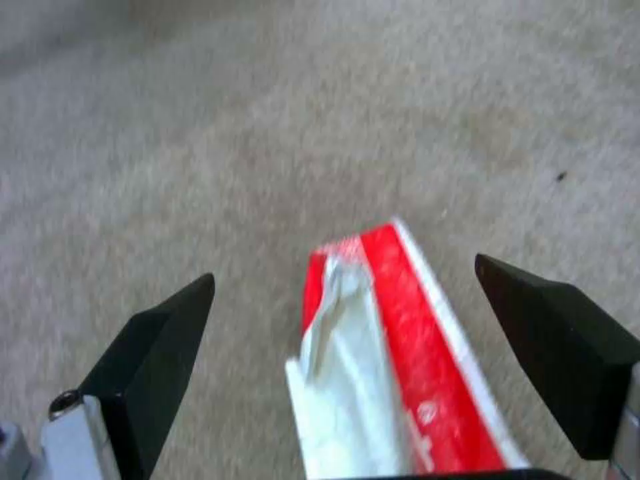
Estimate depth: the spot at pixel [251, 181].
25 cm
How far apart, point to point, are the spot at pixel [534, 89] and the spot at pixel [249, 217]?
24 cm
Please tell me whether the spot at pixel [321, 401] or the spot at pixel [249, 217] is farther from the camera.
the spot at pixel [249, 217]
